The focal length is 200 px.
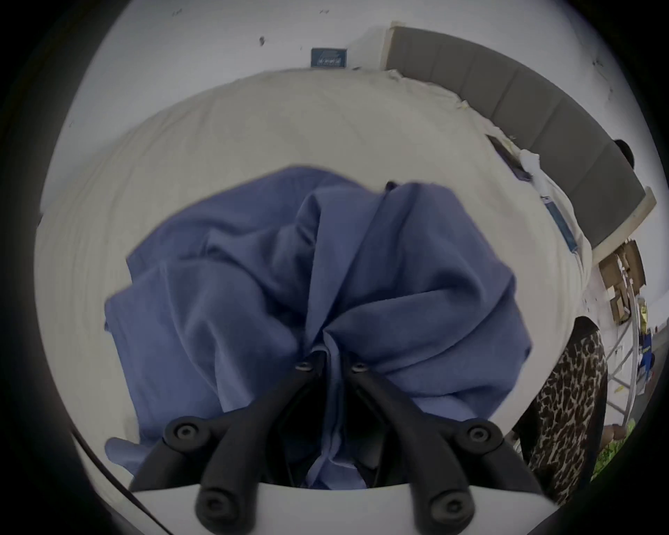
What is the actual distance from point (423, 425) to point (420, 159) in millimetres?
300

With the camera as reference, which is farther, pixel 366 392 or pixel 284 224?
pixel 284 224

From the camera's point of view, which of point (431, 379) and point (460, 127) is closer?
point (431, 379)

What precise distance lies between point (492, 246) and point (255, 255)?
0.840ft

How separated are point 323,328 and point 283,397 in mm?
53

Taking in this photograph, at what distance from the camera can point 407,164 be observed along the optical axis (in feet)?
0.755

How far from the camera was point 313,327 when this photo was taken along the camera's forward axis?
0.111 m

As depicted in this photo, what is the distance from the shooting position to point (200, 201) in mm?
171

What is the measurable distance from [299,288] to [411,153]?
0.840ft

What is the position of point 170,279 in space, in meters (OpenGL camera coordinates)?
(-0.128, -0.009, -0.119)

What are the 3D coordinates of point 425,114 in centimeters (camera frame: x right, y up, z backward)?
(21.1, 35.8, -33.5)

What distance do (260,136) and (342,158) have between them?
0.128m

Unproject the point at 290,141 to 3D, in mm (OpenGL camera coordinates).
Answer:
(-60, 171, -227)

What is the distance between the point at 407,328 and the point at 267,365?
8.4cm

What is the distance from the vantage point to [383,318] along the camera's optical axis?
10.4 cm

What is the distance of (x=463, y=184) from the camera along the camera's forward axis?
23.3 cm

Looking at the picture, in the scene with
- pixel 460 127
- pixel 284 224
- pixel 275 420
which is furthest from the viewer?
pixel 460 127

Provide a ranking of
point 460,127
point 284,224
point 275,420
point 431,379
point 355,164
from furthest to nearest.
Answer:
point 460,127 → point 355,164 → point 284,224 → point 431,379 → point 275,420

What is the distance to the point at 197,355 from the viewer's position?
109mm

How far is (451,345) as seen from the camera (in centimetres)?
10.0

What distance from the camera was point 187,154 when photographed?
210 mm

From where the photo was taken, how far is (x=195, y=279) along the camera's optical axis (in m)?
0.123

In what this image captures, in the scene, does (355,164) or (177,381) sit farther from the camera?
(355,164)
